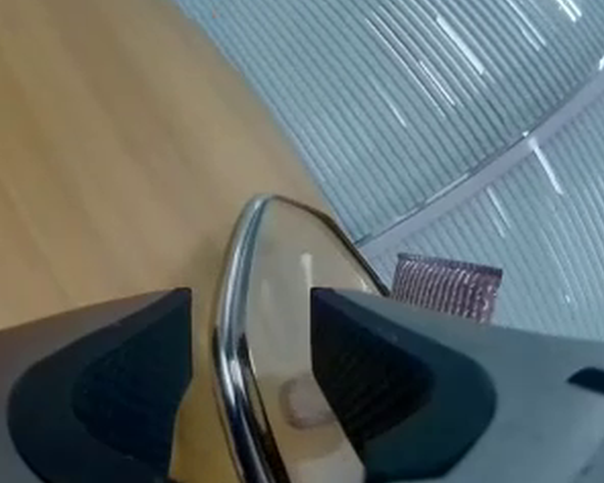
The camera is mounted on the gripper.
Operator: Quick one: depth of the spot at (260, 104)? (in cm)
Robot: 62.0 cm
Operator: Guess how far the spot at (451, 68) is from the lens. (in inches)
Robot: 21.8 in
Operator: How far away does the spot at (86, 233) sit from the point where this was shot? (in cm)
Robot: 14.2 cm
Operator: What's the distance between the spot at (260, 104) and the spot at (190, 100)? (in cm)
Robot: 32.5 cm
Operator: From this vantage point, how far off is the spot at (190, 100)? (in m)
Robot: 0.325 m
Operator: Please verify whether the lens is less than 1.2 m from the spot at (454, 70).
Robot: yes
